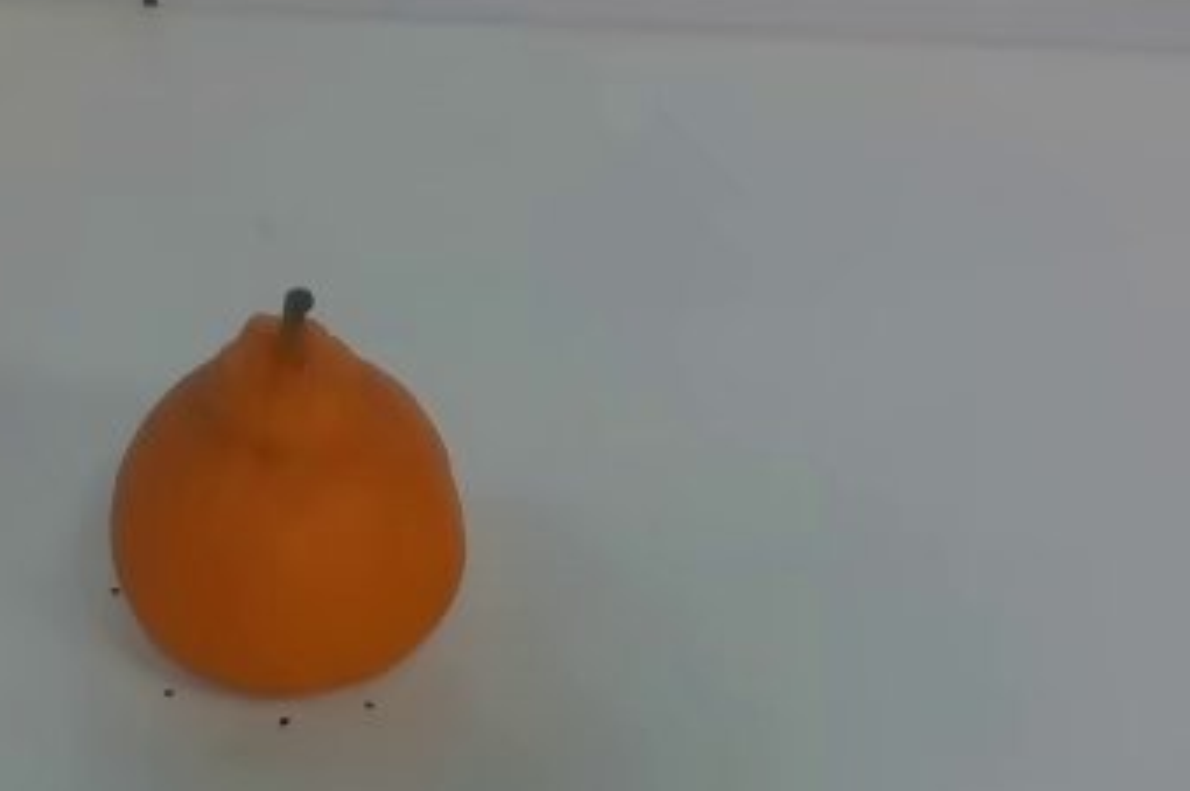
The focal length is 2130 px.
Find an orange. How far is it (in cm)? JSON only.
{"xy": [288, 516], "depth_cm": 44.2}
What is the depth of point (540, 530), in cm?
52.3
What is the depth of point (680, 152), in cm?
63.1
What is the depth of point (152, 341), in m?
0.573
